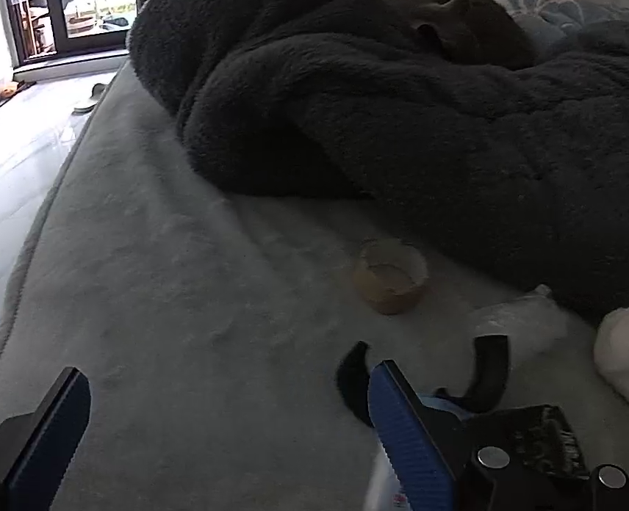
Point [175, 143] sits 39.8 centimeters from the camera.
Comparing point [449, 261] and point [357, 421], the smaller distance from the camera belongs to point [357, 421].
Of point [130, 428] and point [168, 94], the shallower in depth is point [130, 428].
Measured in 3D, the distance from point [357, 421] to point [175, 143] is 30.7 centimeters.
